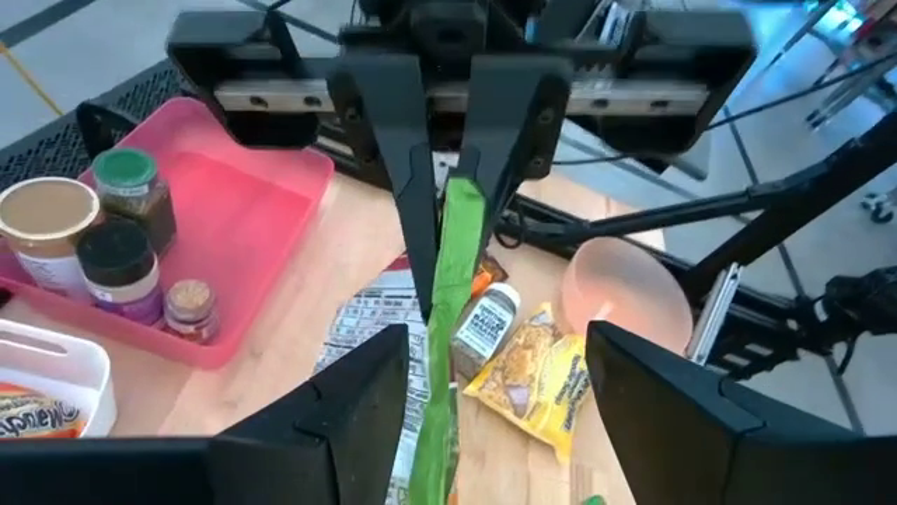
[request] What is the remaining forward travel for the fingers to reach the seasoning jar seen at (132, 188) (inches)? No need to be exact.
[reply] Something like 10 in.
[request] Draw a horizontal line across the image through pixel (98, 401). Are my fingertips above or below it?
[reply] The fingertips appear above pixel (98, 401) in the image.
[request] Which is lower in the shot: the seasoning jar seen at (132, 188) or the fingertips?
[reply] In the shot, the fingertips appear lower than the seasoning jar seen at (132, 188).
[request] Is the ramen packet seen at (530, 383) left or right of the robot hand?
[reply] Right, no doubt.
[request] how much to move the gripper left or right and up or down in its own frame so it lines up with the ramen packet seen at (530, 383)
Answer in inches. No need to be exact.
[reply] It's 3 in to the right and 9 in down in the gripper's frame.
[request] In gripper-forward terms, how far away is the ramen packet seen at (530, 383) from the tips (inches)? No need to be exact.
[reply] Still 11 in.
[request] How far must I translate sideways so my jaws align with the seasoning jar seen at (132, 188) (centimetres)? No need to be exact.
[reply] 27 cm to the left, more or less.
